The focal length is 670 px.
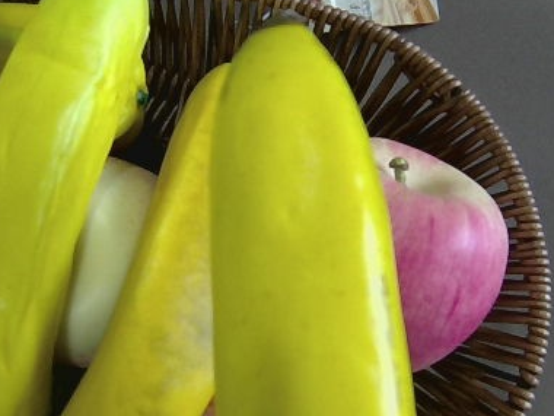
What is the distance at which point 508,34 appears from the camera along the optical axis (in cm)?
29.9

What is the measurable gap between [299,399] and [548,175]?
213 mm

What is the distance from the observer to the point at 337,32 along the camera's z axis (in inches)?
10.44

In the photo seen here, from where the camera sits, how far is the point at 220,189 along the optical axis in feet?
0.434

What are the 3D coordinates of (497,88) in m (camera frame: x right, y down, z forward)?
(0.096, -0.052, 0.296)

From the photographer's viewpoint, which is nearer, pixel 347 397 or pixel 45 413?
pixel 347 397

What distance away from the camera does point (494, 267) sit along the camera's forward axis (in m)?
0.215

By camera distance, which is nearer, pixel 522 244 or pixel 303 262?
pixel 303 262

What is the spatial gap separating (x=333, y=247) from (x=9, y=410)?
0.132 meters

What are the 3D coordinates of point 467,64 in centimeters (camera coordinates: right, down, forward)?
(8.3, -6.3, 29.9)

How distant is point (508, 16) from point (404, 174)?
0.119 m

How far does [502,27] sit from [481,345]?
0.140m

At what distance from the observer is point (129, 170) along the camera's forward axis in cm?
23.2

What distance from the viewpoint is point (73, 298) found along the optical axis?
21.0cm

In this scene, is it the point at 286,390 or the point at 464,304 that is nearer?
the point at 286,390

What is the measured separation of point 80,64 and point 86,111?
0.015m

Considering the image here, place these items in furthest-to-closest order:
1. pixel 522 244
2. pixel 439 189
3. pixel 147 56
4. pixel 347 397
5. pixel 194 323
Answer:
pixel 147 56, pixel 522 244, pixel 439 189, pixel 194 323, pixel 347 397

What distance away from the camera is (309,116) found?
5.16 inches

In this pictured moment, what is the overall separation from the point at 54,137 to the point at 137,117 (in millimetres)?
75

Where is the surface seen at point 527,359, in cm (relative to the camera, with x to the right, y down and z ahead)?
(8.9, 5.4, 23.9)

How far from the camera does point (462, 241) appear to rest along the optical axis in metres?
0.207

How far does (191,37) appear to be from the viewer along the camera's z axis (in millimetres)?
289

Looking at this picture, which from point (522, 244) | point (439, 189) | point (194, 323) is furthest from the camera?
point (522, 244)
